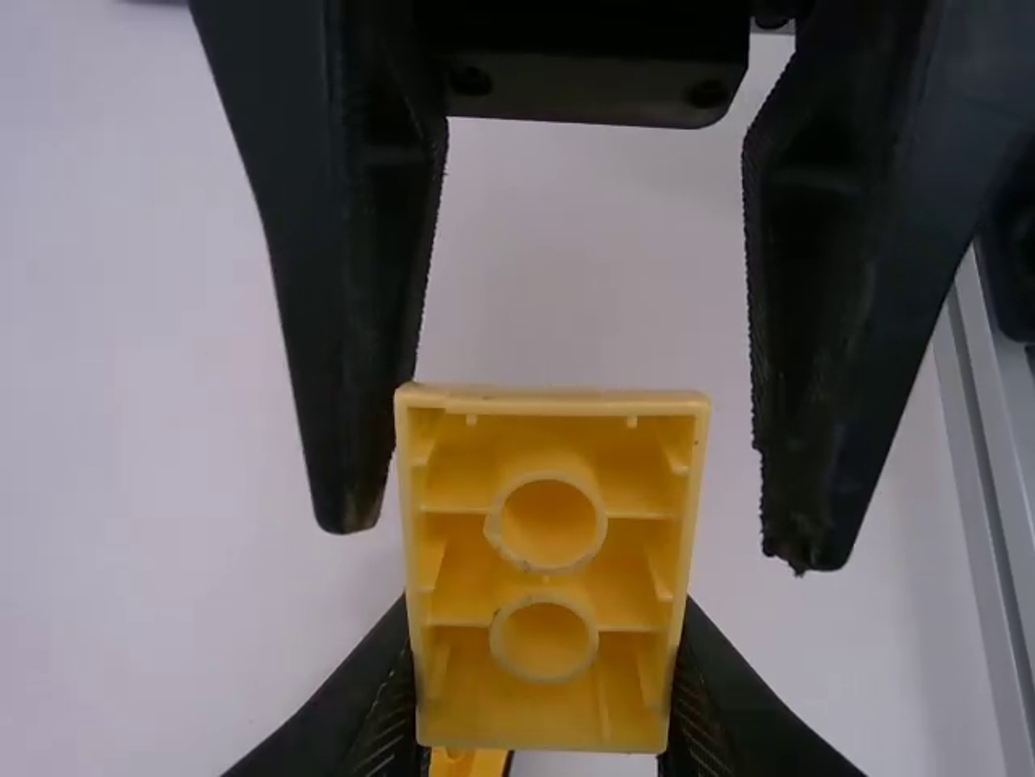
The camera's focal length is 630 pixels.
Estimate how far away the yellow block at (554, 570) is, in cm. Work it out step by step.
Actual span ≈ 3.1 cm
Edge pixels: (408, 565), (688, 575)
Apparent span = √((688 - 408)² + (575 - 565)²) = 280 px
Depth = focal length × actual span / apparent span = 630 × 3.1 / 280 = 7.0 cm
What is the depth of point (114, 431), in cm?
30.0
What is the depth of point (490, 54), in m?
0.100
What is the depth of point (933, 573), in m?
0.298
